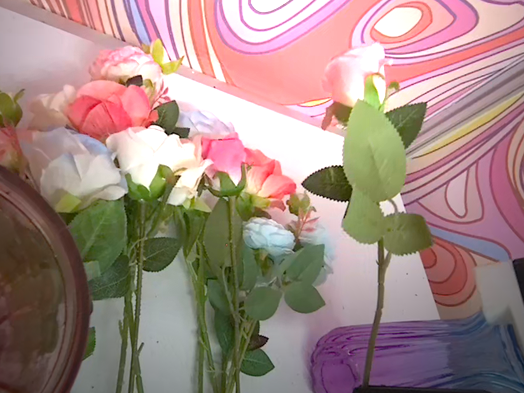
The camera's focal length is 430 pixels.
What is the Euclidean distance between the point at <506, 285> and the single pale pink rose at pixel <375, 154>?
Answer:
About 10.9 centimeters
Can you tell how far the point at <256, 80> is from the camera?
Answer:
About 66.1 centimeters
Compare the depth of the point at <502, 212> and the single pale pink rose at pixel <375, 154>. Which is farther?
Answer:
The point at <502, 212>
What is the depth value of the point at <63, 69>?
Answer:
About 43.8 centimeters
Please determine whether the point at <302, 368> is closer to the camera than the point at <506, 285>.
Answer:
No
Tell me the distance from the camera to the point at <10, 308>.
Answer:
About 14.6 centimeters
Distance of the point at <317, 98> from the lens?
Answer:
About 73.1 centimeters
